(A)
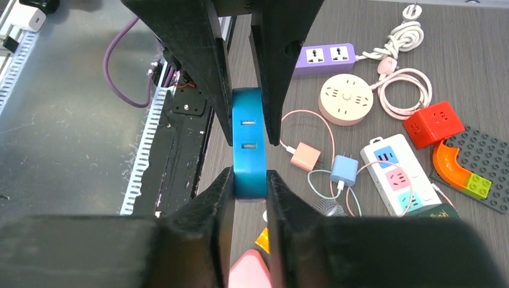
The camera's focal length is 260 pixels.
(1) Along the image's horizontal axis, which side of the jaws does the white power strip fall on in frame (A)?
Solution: right
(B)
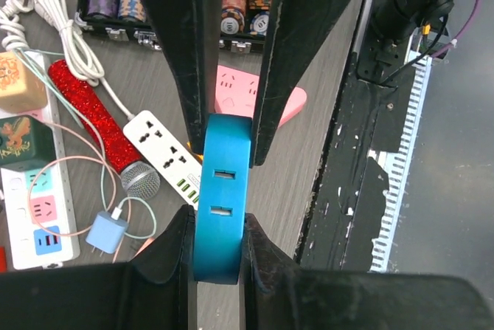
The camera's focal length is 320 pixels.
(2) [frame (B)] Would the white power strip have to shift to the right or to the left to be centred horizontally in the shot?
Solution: right
